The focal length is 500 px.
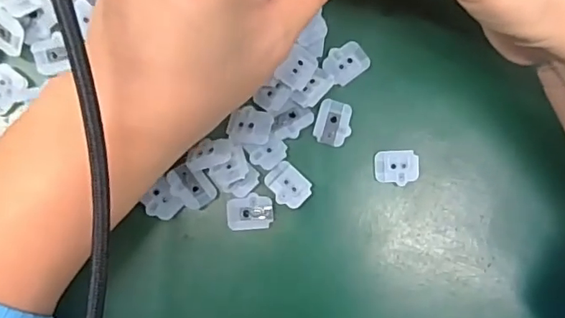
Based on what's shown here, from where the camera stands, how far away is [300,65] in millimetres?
235

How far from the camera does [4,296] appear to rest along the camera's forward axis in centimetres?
19.1

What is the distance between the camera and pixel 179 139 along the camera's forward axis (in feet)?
0.65

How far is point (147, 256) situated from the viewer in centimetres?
24.4

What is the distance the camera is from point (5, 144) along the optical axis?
200 mm

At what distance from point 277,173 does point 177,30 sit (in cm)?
9.2

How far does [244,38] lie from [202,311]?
0.13 metres

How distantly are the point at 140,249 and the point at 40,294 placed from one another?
0.167 feet

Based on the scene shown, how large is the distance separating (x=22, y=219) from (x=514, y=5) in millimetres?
189

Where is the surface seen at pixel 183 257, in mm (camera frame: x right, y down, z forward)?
(-46, 48, 244)

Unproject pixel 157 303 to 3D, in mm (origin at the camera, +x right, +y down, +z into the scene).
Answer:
(-58, 69, 242)

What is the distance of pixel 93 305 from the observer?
180 millimetres

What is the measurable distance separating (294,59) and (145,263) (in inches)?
4.67

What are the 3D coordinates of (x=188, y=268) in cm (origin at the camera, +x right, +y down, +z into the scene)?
(-4.4, 5.3, 24.4)

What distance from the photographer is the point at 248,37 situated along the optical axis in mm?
181

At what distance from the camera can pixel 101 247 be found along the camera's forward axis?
182 mm

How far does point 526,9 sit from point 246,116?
0.420 feet

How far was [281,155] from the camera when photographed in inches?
9.52
